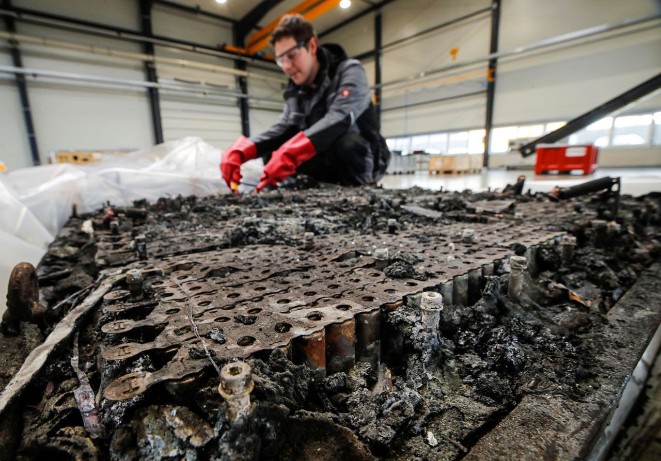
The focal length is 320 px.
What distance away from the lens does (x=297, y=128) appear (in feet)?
15.4

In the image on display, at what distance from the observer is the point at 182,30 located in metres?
11.0

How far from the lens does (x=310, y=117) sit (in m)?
4.45

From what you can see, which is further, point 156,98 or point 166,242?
point 156,98

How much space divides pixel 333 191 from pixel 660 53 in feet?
31.7

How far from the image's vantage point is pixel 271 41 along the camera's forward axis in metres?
3.96

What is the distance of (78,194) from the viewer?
2.95m

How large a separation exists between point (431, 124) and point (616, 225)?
11268 millimetres

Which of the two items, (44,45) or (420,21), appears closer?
(44,45)

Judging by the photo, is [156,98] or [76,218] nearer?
[76,218]

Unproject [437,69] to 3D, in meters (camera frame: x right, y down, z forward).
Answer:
(3.57, -5.35, 10.77)

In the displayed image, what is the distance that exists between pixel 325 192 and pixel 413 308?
2902mm

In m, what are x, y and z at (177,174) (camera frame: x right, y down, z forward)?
(-1.83, -0.67, 3.86)

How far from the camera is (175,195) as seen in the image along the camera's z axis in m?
3.75

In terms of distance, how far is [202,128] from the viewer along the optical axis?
38.0 ft

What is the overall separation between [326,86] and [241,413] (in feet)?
14.0

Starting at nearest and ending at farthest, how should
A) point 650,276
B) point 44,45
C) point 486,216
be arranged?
point 650,276
point 486,216
point 44,45

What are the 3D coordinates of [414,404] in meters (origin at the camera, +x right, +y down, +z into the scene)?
(0.18, 0.37, 0.69)

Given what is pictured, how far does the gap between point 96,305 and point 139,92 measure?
11457 millimetres

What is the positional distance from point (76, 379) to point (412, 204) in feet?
7.65

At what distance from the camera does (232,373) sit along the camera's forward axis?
49 centimetres

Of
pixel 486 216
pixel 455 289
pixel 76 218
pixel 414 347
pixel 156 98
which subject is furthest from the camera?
pixel 156 98

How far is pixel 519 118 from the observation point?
10.0m
